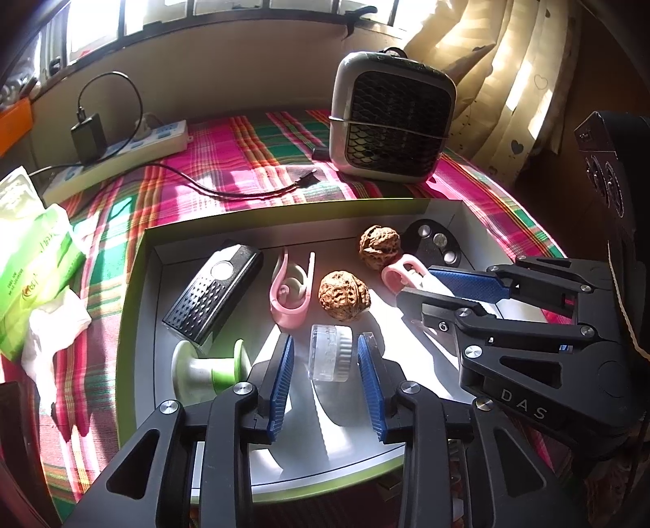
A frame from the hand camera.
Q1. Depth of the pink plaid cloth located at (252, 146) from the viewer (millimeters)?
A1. 274 mm

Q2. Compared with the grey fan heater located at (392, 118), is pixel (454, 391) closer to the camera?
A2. yep

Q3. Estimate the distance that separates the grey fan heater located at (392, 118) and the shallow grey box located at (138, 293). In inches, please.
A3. 9.1 in

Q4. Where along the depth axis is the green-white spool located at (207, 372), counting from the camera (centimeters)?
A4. 9.0 cm

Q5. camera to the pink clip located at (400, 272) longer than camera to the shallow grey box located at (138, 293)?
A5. yep

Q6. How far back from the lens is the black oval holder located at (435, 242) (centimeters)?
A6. 15.9 cm

